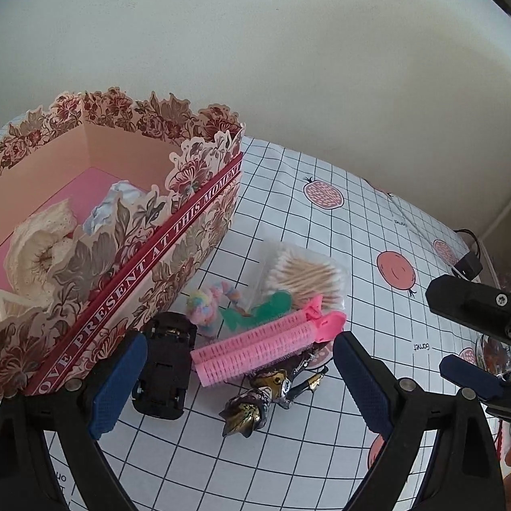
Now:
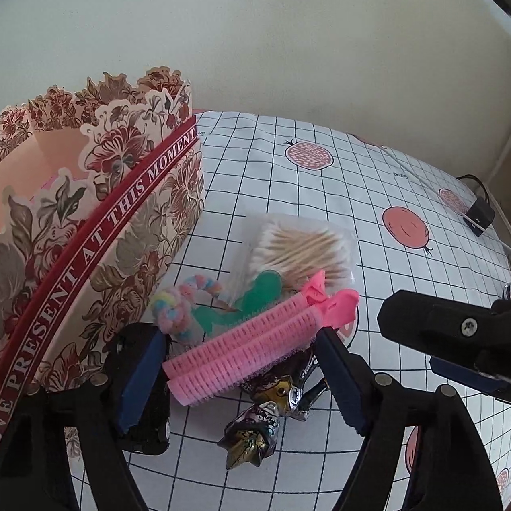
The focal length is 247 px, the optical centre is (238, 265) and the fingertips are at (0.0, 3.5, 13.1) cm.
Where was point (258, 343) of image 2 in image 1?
[267, 344]
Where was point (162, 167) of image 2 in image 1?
[213, 193]
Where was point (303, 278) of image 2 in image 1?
[305, 299]
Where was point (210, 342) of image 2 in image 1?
[231, 339]
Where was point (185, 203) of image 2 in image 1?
[220, 222]
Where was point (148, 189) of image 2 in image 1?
[202, 209]
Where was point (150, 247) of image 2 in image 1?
[191, 253]
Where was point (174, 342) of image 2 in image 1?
[197, 332]
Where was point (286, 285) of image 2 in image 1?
[292, 302]
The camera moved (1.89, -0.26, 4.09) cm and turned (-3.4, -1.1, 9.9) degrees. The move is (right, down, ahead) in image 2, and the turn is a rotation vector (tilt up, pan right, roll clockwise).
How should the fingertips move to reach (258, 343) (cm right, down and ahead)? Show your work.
Same point in image 1: (267, 344)
Lens distortion: small
Without the rotation = (267, 344) rotated by (3.4, 1.1, -9.9) degrees = (283, 322)
Shift in x = 283 - 258 = 25 px
Pixels from centre = 283 - 238 = 45 px
Depth = (focal length × move right - pixels from centre × move ahead) / shift = (247 × 1.89 - 45 × 4.09) / 25 = (466.83 - 184.05) / 25 = 282.78 / 25 = 11.3 cm
Right of the camera = (x - centre x) × depth / focal length = (258 - 238) × 11.3 / 247 = 0.9 cm
Down from the camera = (y - centre y) × depth / focal length = (343 - 265) × 11.3 / 247 = 3.6 cm
From the fingertips = (right, down, depth) - fingertips = (0.9, 3.6, 11.3) - (0.0, 3.5, 13.1) = (0.9, 0.1, -1.8) cm
Would closing now pinch that exact spot? yes
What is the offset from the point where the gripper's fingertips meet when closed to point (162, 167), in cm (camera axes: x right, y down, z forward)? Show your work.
Same point in image 1: (213, 193)
Lens distortion: too large to triangulate
Depth ≈ 12.7 cm
Right of the camera ≈ -4.3 cm
Down from the camera ≈ -5.5 cm
From the fingertips = (right, down, depth) - fingertips = (-4.3, -5.5, 12.7) - (0.0, 3.5, 13.1) = (-4.3, -9.0, -0.4) cm
Would closing now pinch that exact spot? no
